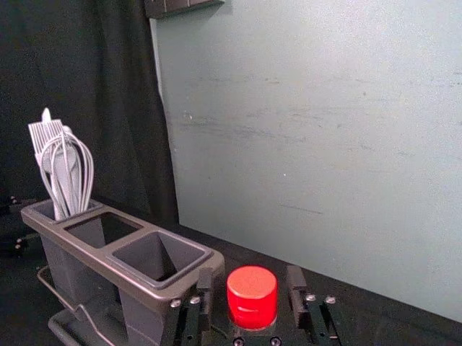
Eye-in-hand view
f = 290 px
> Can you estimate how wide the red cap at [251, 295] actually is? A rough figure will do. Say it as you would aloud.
twenty-nine millimetres
